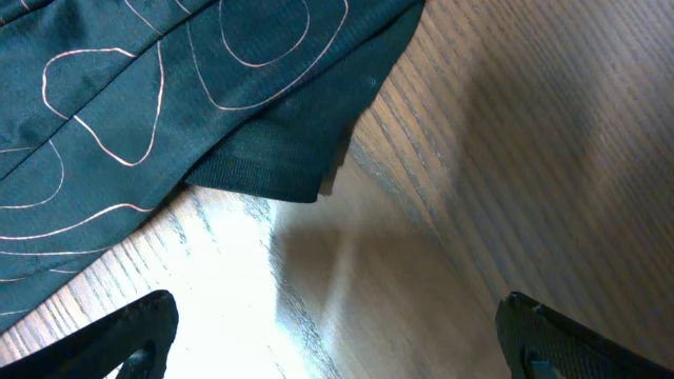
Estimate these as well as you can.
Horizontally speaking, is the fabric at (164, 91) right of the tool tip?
no
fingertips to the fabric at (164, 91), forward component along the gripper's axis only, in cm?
6
